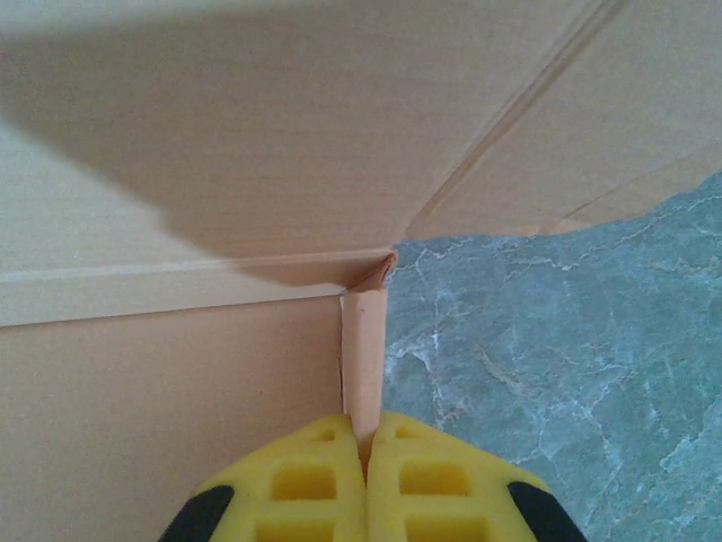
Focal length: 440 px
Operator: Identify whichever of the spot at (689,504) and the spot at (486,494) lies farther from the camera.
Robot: The spot at (689,504)
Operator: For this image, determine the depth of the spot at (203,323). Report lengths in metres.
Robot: 0.112m
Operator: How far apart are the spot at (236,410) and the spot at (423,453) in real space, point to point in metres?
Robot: 0.057m
